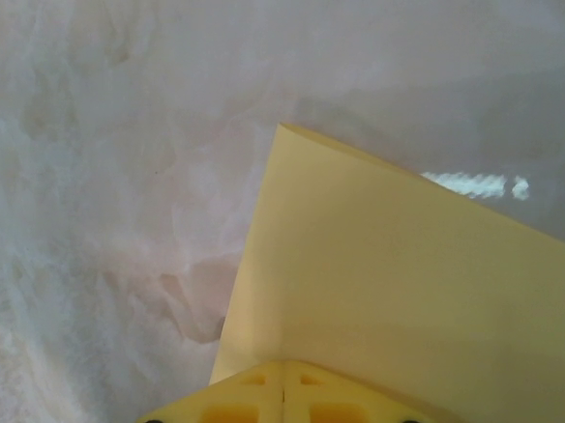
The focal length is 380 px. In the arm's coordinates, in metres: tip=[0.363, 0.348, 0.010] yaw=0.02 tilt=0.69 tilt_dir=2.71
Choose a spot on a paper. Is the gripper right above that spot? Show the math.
Paper: pixel (409, 291)
Going straight down, the gripper lands at: (288, 377)
Error right in the picture ≈ 0.030 m
Error up in the picture ≈ 0.028 m
Picture right, in the arm's axes = (cos(yaw), sin(yaw)) = (cos(0.02), sin(0.02)) = (1.000, 0.020)
Picture up, in the arm's axes = (-sin(yaw), cos(yaw)) = (-0.020, 1.000)
Move = error right × picture right + error up × picture up = 0.030 × (1.000, 0.020) + 0.028 × (-0.020, 1.000) = (0.029, 0.029) m
Target = tip + move = (0.363, 0.348) + (0.029, 0.029) = (0.392, 0.377) m
Length of the move = √(0.029² + 0.029²) = 0.041 m
Lined up (within 0.02 m)? 0.041 ≥ 0.02, so no
